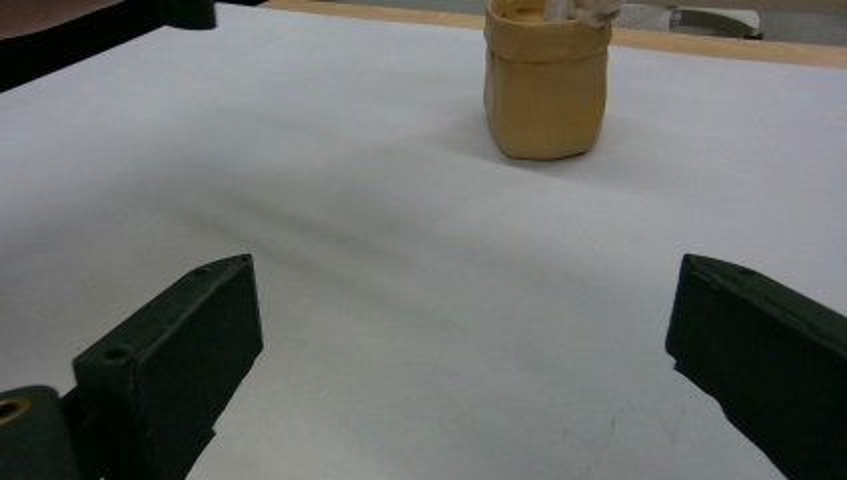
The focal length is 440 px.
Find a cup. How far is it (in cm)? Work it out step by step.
Position in the image: (546, 95)
Opposite edges: (486, 80), (606, 80)
Size in pixels = 606 - 486 = 120 px
Actual size ≈ 6.4 cm
Depth = focal length × actual size / size in pixels = 440 × 6.4 / 120 = 23.5 cm
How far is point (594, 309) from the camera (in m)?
0.182
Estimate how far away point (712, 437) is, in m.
0.142
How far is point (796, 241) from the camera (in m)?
0.195
